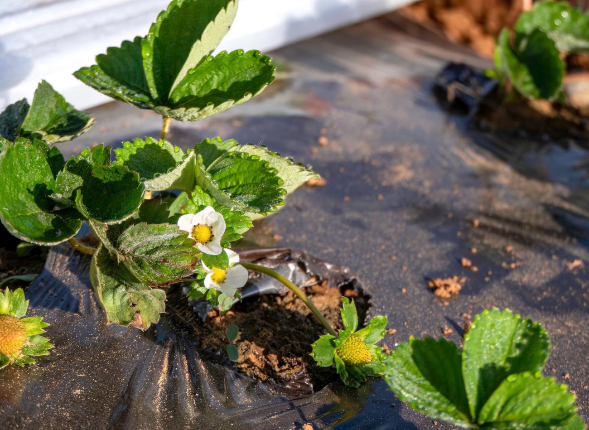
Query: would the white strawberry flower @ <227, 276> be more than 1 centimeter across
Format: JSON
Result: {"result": true}
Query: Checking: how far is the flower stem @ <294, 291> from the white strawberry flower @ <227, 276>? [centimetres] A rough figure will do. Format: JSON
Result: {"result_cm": 4}
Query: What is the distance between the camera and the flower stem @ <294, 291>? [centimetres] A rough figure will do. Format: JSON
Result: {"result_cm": 47}
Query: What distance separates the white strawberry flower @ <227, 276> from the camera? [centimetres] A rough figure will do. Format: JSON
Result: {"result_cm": 45}
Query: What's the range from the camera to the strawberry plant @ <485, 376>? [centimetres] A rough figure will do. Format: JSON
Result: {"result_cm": 39}
